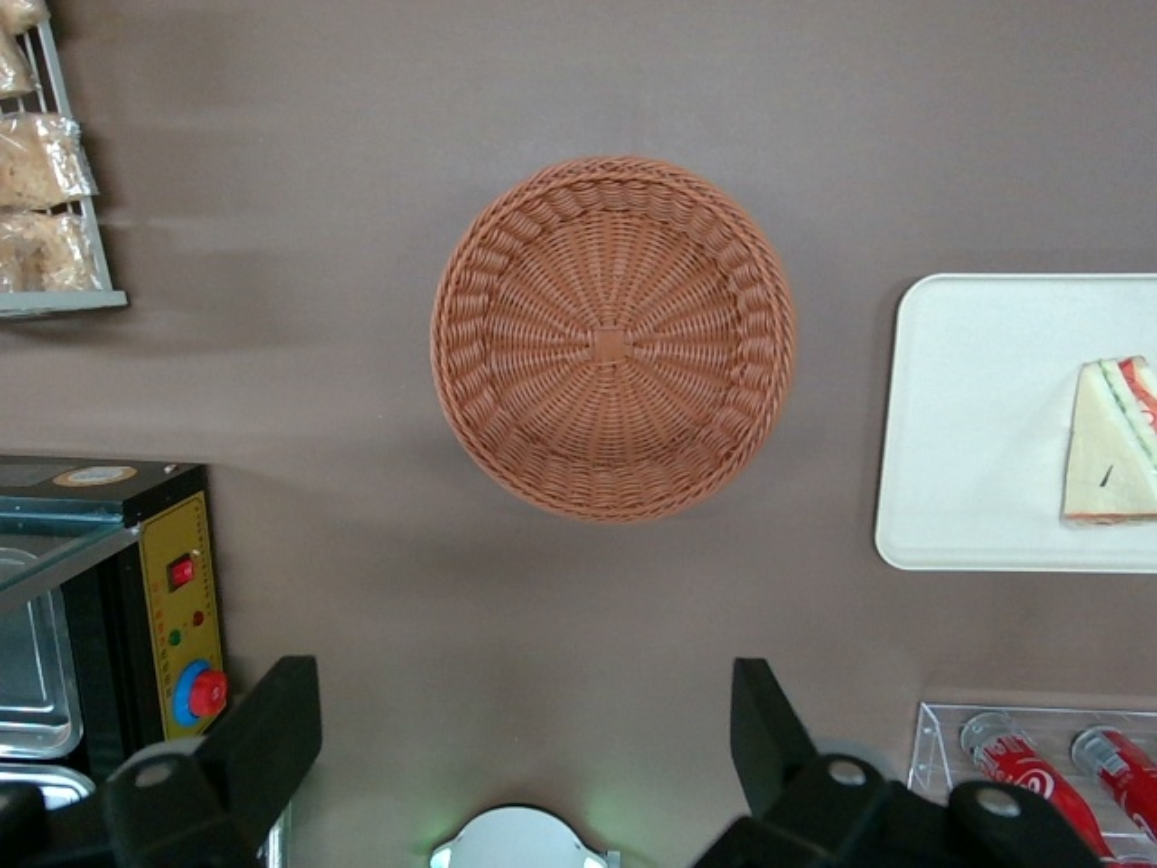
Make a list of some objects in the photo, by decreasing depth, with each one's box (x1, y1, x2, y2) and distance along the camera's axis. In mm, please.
1. red soda can: [960, 712, 1114, 859]; 651 mm
2. white rectangular tray: [875, 275, 1157, 573]; 610 mm
3. round wicker basket: [432, 157, 795, 523]; 603 mm
4. plastic-wrapped bread: [0, 212, 103, 291]; 583 mm
5. gray metal rack: [0, 22, 127, 318]; 580 mm
6. plastic-wrapped bread: [0, 112, 96, 210]; 568 mm
7. black yellow toaster oven: [0, 456, 228, 781]; 564 mm

